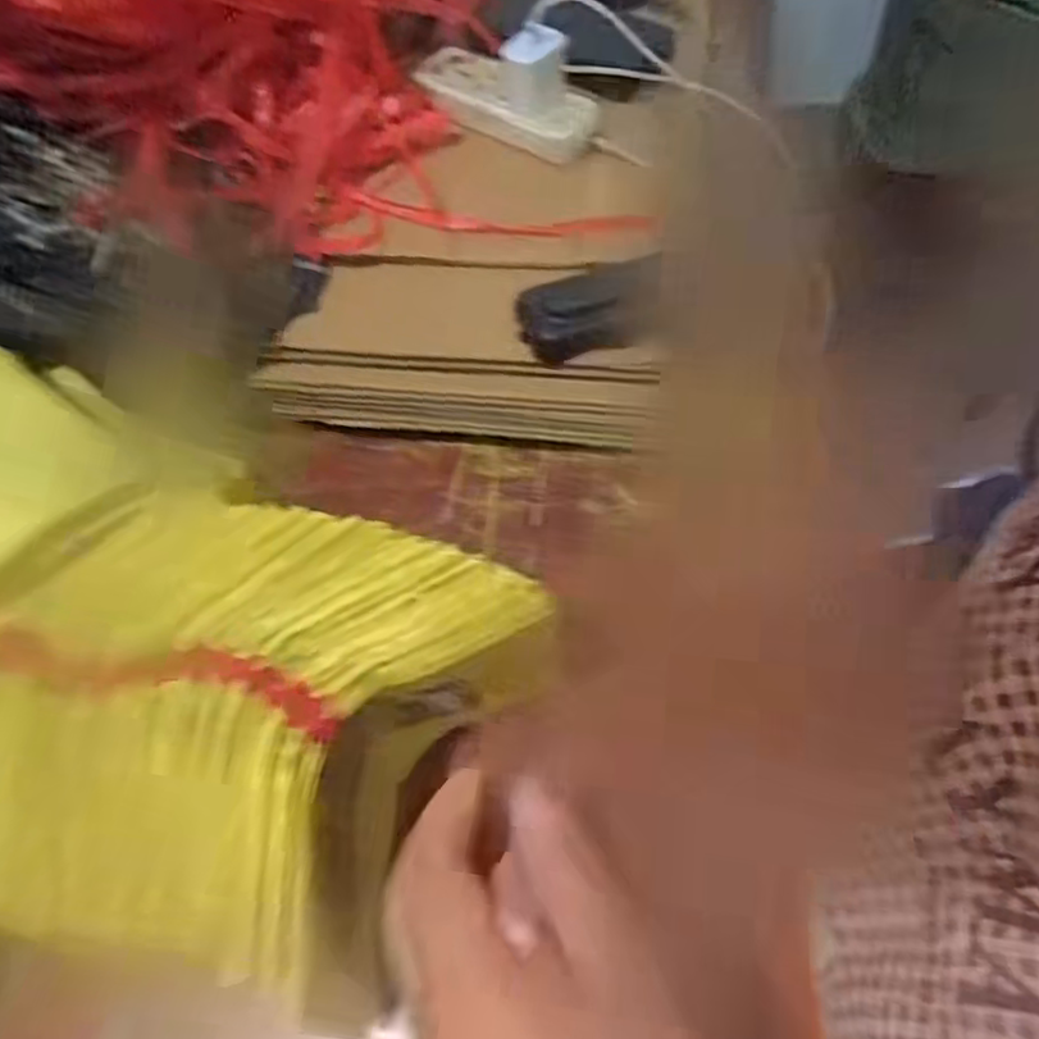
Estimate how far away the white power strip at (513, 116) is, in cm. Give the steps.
Endpoints: (421, 66), (596, 134)
Actual size ≈ 13.5 cm
Size in the image = √((596 − 421)² + (134 − 66)²) = 188 px
Focal length ≈ 800 px
Depth = focal length × actual size / size in the image = 800 × 13.5 / 188 = 57.4 cm
